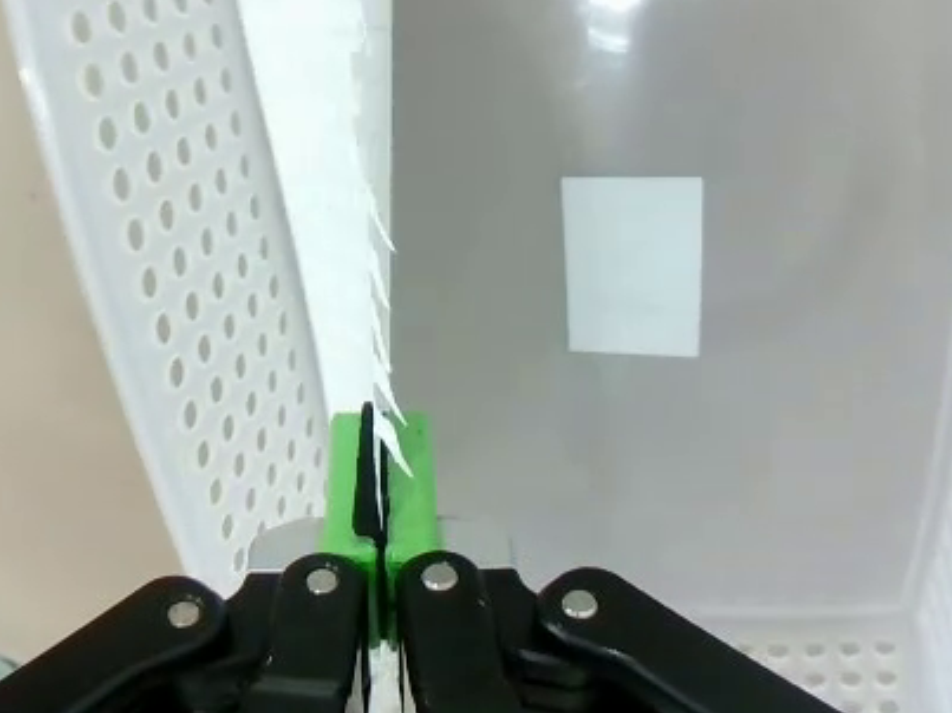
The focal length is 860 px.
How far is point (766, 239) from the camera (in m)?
0.201
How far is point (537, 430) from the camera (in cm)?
24.4
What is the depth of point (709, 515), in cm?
23.6
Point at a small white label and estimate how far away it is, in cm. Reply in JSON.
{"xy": [631, 265], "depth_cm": 21.5}
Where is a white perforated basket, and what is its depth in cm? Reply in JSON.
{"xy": [105, 116], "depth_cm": 17.9}
